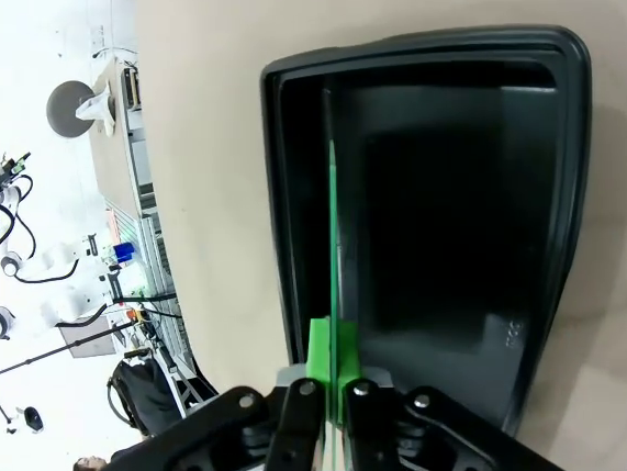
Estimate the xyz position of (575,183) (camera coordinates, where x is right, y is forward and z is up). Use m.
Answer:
(0.064, 0.081, 0.013)

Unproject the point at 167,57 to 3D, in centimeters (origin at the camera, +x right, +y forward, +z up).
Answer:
(-14.7, 34.7, 17.7)

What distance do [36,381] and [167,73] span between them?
9.378 feet

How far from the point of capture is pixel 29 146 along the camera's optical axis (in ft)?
7.432

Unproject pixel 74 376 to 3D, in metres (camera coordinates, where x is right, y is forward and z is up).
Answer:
(-1.734, 2.341, -1.005)

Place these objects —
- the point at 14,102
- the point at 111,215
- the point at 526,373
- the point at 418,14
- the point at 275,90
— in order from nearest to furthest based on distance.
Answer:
1. the point at 526,373
2. the point at 418,14
3. the point at 275,90
4. the point at 111,215
5. the point at 14,102

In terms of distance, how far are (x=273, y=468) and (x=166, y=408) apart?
170.1cm

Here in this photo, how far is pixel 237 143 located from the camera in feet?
0.890

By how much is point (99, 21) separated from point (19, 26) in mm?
648

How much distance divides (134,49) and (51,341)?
219.5 cm

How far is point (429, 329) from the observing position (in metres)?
0.172

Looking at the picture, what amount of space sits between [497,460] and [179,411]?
1.747 metres

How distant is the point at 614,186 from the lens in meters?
0.094

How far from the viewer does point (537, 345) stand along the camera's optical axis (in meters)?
0.100

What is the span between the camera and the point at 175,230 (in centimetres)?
45.3

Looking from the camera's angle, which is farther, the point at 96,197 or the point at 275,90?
the point at 96,197

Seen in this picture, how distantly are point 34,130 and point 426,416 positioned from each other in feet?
10.158

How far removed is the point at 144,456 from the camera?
0.087m

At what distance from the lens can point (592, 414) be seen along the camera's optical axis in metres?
0.112

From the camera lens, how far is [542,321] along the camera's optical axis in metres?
0.097

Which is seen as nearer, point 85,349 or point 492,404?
point 492,404

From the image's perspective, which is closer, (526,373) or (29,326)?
(526,373)

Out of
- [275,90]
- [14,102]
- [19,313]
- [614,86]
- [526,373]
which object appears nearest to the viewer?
[614,86]
